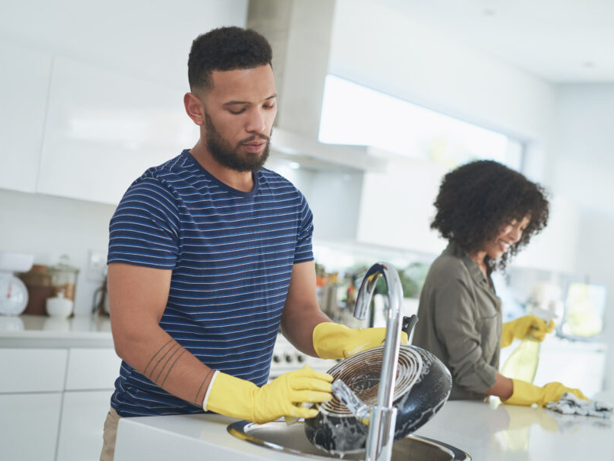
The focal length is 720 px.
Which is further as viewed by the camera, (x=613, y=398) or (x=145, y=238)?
(x=613, y=398)

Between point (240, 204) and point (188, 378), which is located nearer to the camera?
point (188, 378)

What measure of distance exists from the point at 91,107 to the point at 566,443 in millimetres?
2120

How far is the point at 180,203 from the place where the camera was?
1.29 meters

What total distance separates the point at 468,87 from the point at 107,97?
315cm

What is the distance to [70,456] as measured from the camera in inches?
101

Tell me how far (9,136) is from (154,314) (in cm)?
172

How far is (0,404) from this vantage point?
2406 mm

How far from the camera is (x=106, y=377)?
266cm

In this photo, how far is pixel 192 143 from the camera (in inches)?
127

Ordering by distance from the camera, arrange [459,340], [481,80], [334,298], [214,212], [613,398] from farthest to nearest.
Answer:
[481,80], [334,298], [613,398], [459,340], [214,212]

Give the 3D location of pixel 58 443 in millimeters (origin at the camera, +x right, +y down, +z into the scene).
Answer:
(-871, 747, 2536)

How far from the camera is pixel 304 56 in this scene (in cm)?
363

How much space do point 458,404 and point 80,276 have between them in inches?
78.4

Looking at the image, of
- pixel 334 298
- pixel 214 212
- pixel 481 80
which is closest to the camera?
pixel 214 212

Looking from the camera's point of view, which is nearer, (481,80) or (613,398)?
(613,398)

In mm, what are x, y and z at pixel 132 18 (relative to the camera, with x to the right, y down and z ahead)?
(-773, -935, 3196)

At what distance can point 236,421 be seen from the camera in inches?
48.9

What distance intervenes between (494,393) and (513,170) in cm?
70

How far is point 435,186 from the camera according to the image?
4523 mm

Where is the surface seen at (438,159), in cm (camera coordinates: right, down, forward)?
(98, -53, 536)

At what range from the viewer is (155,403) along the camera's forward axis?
1326 millimetres

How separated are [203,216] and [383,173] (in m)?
2.69
